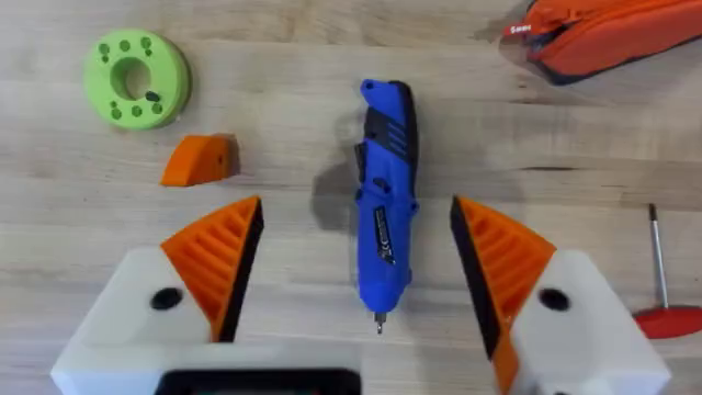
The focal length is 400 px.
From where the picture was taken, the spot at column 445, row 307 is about 15.3 inches away.
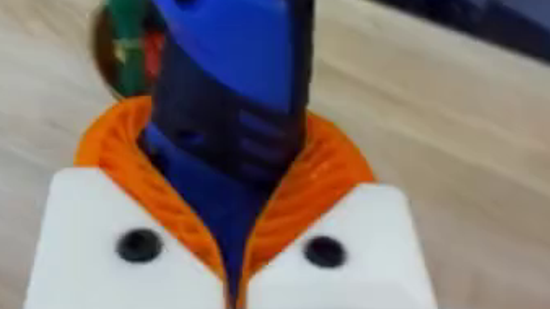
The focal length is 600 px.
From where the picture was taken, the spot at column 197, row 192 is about 6.9 inches away.
